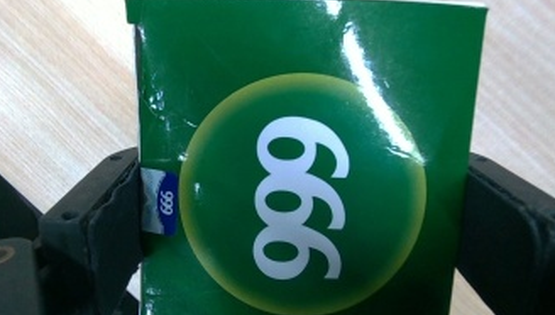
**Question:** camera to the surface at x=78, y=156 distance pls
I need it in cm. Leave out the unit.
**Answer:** 18.2

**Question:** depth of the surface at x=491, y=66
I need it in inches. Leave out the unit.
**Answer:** 6.9

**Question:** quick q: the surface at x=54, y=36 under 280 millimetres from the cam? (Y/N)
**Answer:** Y.

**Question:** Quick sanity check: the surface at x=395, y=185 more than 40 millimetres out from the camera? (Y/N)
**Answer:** Y.

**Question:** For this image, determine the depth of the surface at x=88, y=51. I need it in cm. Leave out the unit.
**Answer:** 17.6

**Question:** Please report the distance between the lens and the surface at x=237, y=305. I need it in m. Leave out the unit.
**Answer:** 0.088

